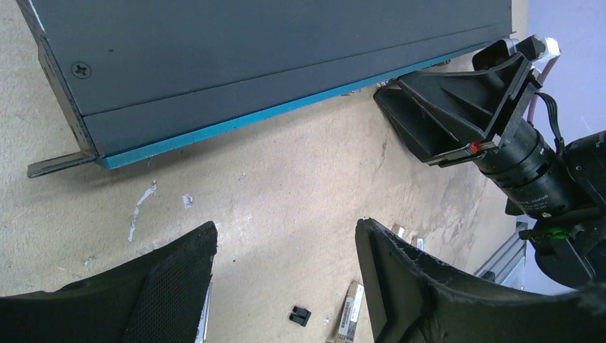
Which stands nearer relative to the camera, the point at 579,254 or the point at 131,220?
the point at 131,220

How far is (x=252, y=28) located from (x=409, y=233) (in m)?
0.276

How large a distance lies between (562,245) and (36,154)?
38.7 centimetres

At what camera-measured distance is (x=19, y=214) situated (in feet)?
0.421

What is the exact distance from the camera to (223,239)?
7.56 inches

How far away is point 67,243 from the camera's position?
0.459 feet

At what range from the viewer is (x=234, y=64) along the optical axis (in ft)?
0.466

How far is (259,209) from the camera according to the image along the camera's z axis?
0.681 feet

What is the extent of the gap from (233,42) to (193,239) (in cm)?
8.9

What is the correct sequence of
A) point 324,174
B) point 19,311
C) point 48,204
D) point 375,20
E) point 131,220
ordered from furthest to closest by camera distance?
point 324,174
point 375,20
point 131,220
point 48,204
point 19,311

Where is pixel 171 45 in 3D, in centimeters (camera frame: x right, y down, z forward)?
(-5.6, -5.2, 12.4)

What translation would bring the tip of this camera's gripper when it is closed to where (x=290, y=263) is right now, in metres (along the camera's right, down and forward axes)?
(-0.005, 0.043, 0.082)

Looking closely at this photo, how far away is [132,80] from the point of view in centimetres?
11.6

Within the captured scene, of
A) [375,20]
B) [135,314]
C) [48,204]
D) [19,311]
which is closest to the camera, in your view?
[19,311]

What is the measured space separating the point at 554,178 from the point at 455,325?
0.286 m

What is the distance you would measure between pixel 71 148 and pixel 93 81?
0.047 m

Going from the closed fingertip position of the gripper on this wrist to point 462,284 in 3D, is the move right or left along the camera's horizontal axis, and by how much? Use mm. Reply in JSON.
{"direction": "right", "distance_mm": 49}

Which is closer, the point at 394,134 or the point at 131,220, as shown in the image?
the point at 131,220

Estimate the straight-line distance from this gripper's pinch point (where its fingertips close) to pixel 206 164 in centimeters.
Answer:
6.8

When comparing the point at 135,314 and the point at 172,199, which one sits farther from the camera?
the point at 172,199

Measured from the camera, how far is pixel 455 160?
0.916 feet

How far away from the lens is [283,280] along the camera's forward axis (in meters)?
0.227

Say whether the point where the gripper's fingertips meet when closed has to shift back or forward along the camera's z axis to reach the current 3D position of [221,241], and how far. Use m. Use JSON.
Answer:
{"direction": "forward", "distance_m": 0.043}

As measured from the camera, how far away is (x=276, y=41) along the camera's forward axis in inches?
6.14

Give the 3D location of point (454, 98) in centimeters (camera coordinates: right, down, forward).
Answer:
(12.1, -6.2, 25.2)

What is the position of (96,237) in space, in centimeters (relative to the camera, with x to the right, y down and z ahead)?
(-10.3, 3.1, 14.7)

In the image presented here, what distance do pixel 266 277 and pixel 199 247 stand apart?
10.8 centimetres
